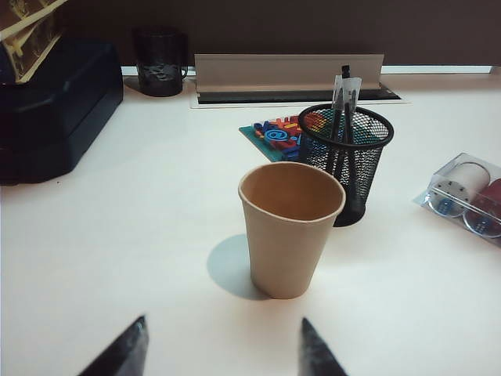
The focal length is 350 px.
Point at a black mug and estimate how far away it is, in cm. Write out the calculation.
Pixel: (160, 46)
Edge pixels: (159, 26), (159, 95)
Size in pixels = 95 - 26 = 69 px
True size ≈ 11.8 cm
Distance = focal length * true size / size in pixels = 350 * 11.8 / 69 = 59.9 cm
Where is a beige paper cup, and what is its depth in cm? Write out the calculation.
Pixel: (293, 201)
Edge pixels: (253, 282), (305, 164)
Size in pixels = sqrt((305 - 253)^2 + (282 - 164)^2) = 129 px
True size ≈ 10.6 cm
Distance = focal length * true size / size in pixels = 350 * 10.6 / 129 = 28.8 cm
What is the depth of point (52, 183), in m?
0.40
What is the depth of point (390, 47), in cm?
73.1
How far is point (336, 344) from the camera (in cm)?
26.1
